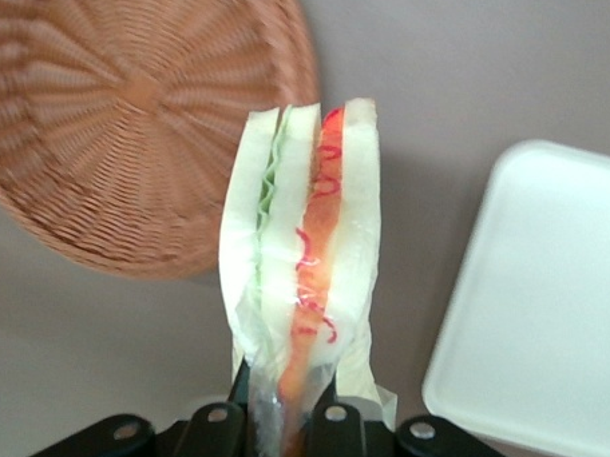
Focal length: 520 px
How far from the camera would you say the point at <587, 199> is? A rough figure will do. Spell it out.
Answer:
Sixteen inches
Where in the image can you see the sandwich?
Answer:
<301, 259>
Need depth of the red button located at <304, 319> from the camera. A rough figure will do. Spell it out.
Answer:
Can't see any red button
